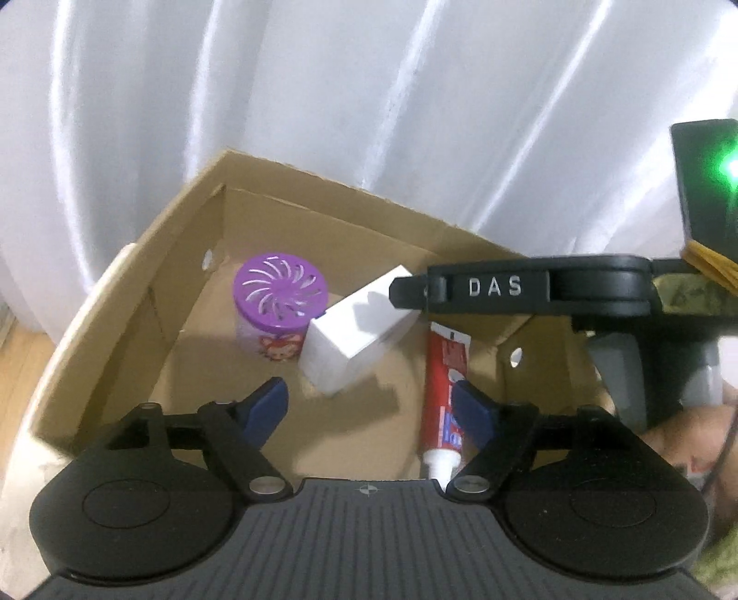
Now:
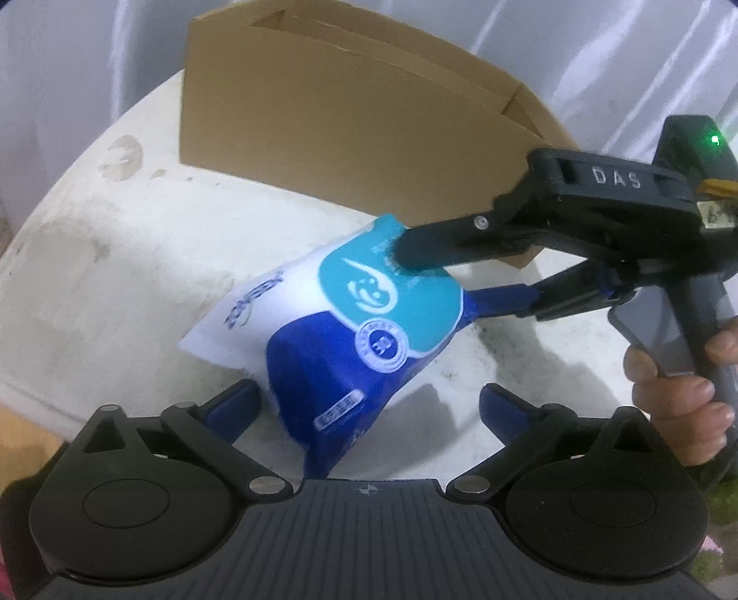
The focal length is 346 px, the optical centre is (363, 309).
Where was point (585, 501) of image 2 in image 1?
on the gripper
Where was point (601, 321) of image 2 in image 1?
hidden
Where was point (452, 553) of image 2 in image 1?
on the gripper
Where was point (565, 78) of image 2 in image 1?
[612, 226]
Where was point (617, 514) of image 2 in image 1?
on the gripper
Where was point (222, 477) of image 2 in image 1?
on the gripper
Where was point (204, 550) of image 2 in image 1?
on the gripper
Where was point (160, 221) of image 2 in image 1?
hidden
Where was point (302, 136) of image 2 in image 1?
hidden
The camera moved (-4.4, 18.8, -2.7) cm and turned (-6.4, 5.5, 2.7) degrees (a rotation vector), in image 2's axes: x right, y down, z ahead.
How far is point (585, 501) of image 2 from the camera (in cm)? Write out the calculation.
Same point in image 1: it moves with the camera, so can't triangulate
Depth ~ 5.0 cm
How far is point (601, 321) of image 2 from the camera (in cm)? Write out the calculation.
Same point in image 1: hidden, so can't triangulate
Depth ~ 28.0 cm
